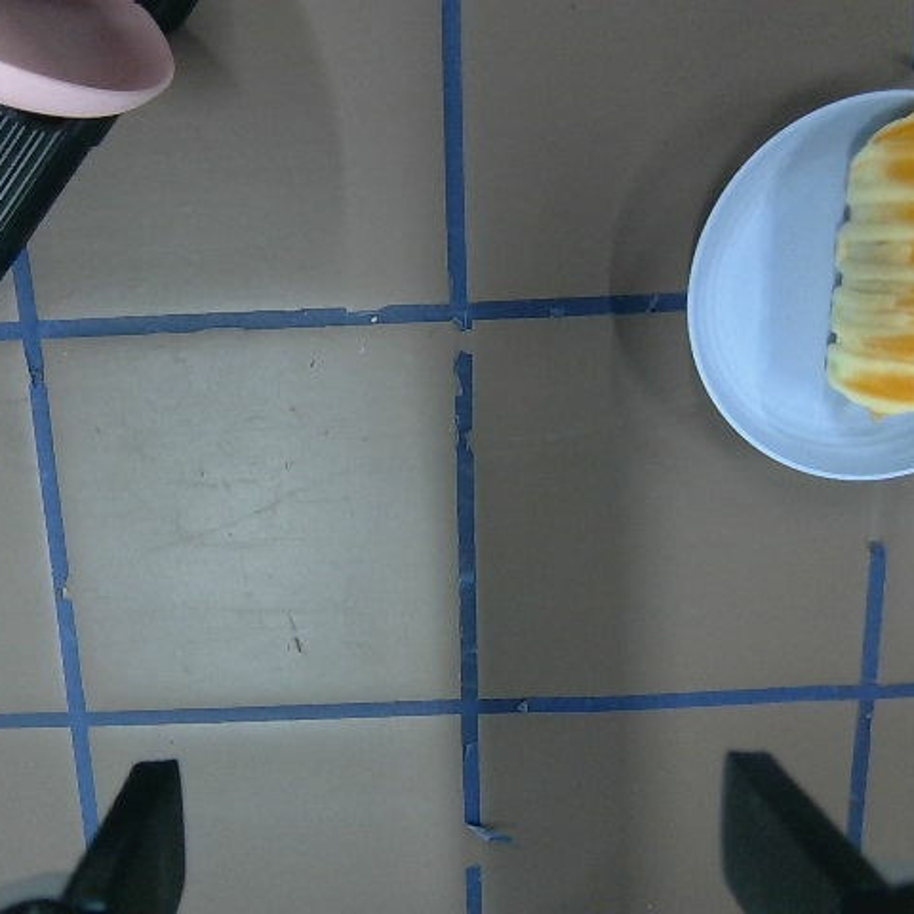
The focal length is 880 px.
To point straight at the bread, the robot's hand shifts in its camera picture up.
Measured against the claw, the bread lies right.
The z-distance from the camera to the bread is 43.5 centimetres.
